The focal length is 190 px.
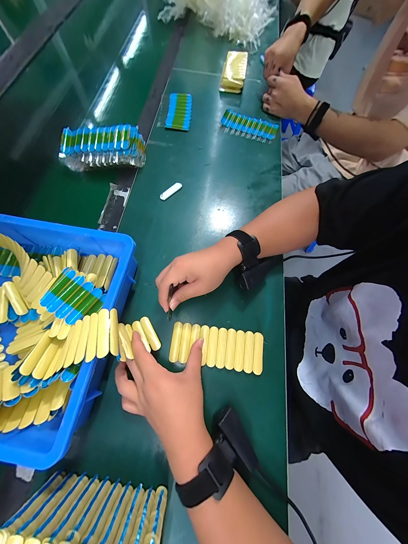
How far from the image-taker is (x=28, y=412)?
243 mm

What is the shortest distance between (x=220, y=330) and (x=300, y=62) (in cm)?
161.7

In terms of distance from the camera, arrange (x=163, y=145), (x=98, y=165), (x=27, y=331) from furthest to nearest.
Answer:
(x=163, y=145), (x=98, y=165), (x=27, y=331)

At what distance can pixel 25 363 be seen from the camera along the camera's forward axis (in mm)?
236

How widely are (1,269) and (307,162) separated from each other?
1.041m

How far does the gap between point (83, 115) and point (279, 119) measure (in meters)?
1.992

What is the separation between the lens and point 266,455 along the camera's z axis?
280 mm

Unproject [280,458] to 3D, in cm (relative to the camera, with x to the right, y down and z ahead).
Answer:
(11.2, 27.6, 27.9)

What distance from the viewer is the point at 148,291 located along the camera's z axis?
0.351 metres

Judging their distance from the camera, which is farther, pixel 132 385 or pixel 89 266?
pixel 89 266

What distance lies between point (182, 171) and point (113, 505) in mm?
573

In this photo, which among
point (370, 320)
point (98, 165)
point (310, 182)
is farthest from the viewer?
point (310, 182)

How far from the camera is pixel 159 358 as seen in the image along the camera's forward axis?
0.303 m

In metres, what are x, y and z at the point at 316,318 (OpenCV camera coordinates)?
(0.231, 0.096, 0.387)

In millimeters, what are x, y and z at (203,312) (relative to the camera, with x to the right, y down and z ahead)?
(-1, 73, 342)

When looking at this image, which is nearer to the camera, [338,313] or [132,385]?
[132,385]

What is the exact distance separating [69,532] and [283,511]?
9.97 inches

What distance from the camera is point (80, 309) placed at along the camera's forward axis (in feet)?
0.917

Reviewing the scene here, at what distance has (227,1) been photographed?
1.984 ft

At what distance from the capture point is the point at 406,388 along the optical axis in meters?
0.212

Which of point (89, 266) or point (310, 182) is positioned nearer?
point (89, 266)

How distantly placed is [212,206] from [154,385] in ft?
1.184

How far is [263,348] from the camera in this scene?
12.79 inches
